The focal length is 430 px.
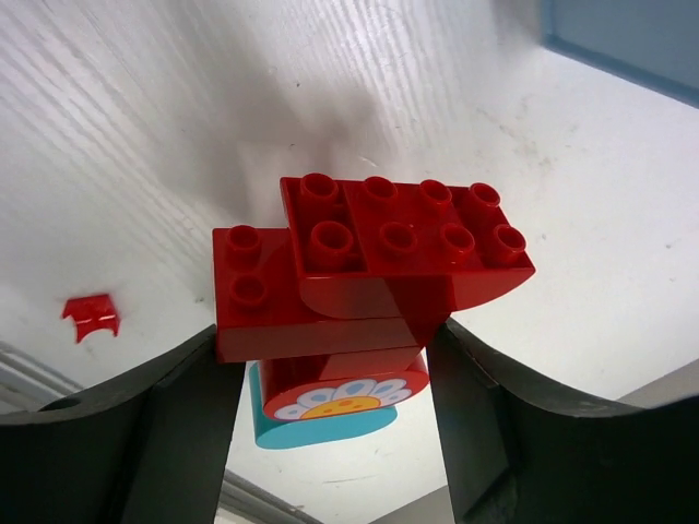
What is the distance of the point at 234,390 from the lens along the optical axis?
0.427 ft

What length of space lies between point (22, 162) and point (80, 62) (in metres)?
0.039

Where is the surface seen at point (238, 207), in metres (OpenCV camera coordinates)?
(-0.044, -0.022, 0.166)

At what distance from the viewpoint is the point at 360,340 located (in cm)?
12.2

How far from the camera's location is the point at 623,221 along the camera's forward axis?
231 millimetres

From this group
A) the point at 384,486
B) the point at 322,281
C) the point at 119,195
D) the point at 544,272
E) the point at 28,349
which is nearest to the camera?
the point at 322,281

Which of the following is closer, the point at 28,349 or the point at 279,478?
the point at 28,349

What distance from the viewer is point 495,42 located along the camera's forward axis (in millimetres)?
154

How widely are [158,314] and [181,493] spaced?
4.39 inches

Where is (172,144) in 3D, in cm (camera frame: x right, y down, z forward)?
(-6.1, -4.1, 14.6)

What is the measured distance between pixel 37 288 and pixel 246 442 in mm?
150

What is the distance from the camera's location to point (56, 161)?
13.9 centimetres

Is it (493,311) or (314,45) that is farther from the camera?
(493,311)

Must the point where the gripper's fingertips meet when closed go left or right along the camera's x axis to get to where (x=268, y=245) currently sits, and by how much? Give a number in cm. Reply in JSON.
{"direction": "left", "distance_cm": 1.8}

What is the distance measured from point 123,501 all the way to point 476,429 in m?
0.066

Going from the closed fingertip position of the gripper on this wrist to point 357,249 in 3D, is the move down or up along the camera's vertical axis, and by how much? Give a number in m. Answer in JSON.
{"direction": "up", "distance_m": 0.023}

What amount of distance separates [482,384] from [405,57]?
11.5 centimetres

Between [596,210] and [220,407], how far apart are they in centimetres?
20.4

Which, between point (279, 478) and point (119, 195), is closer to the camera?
point (119, 195)

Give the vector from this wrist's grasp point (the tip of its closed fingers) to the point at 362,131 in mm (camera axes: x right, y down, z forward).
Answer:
(9, -69, 12)

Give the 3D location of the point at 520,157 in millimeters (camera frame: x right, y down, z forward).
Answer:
(74, -47, 188)

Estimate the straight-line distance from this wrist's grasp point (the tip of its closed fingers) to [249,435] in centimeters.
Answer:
14.8

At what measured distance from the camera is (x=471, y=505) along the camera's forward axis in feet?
0.310

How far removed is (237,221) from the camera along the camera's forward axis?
0.170 metres

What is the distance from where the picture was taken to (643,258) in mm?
257

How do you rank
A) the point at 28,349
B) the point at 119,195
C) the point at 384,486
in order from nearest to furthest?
the point at 119,195 < the point at 28,349 < the point at 384,486

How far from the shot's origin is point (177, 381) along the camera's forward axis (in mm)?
89
